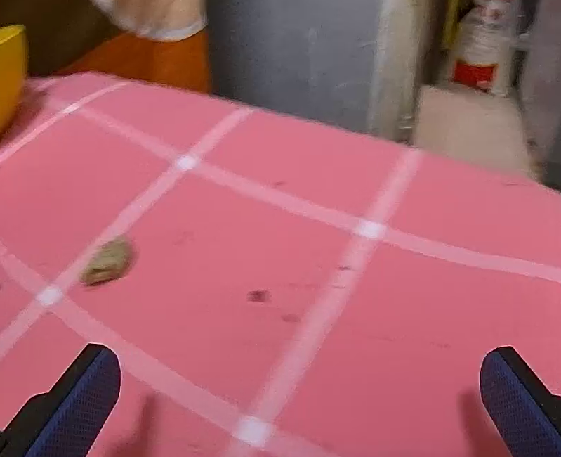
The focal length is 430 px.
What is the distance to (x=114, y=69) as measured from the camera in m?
0.421

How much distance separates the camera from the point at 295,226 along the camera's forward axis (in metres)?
0.195

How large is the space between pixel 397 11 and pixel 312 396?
0.541 meters

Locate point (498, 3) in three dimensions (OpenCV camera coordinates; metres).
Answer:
(0.695, -0.724, 1.123)

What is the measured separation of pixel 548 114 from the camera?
915mm

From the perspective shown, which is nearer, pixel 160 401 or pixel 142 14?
pixel 160 401

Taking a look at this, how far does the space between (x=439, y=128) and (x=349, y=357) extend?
115.4 centimetres

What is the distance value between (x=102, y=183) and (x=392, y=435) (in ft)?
0.602

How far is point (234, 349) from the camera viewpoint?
152 mm

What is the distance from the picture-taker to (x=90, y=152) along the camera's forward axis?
0.232 meters

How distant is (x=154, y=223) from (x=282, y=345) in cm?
8.8

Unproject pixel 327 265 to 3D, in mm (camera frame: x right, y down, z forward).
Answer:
(20, 15, 179)

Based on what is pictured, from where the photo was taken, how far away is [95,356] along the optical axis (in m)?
0.099

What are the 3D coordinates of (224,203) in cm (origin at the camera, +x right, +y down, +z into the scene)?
(-2.7, -1.2, 20.7)

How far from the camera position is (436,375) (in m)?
0.136

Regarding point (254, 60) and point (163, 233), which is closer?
point (163, 233)

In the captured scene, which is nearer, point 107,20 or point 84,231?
point 84,231

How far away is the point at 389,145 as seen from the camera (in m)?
0.238

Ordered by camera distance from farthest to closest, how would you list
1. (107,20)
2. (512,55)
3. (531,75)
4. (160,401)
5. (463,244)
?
(512,55) → (531,75) → (107,20) → (463,244) → (160,401)

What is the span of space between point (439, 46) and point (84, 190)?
4.541 ft

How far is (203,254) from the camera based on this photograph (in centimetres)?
18.5

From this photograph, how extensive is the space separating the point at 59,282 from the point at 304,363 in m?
0.111

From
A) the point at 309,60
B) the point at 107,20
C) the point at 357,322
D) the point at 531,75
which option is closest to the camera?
the point at 357,322
